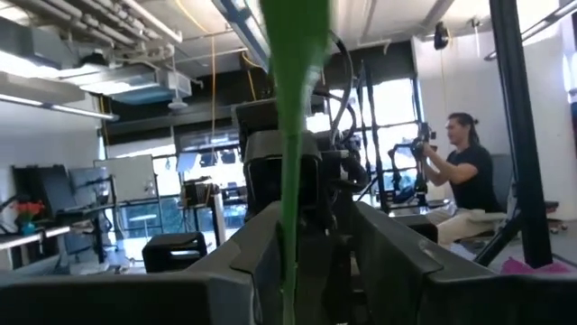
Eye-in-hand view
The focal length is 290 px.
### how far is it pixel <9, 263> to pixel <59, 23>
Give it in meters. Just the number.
2.23

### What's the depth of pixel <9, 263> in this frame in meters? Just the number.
2.64

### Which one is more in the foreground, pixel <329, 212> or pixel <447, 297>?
pixel <447, 297>

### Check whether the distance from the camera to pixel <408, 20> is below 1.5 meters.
no

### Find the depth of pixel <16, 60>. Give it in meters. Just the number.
2.66

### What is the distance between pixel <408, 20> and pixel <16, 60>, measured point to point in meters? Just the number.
4.21

